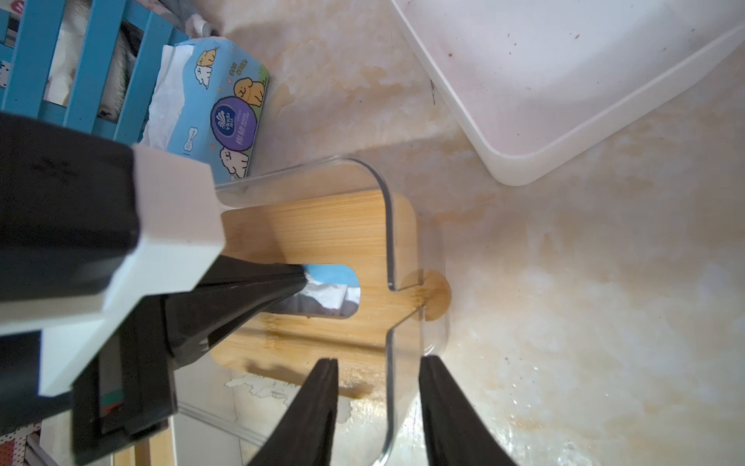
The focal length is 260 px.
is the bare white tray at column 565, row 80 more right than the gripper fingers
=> Yes.
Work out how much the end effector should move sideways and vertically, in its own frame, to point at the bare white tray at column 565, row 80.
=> Right 121 mm; up 93 mm.
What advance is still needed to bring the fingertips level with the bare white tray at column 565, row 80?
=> Around 129 mm.
